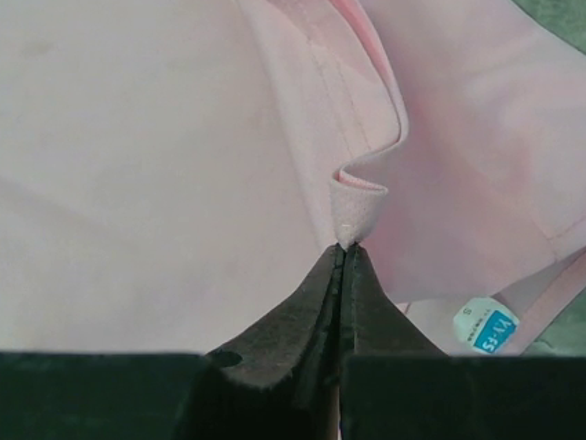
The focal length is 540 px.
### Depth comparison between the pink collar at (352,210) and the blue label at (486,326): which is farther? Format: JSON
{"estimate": "blue label"}

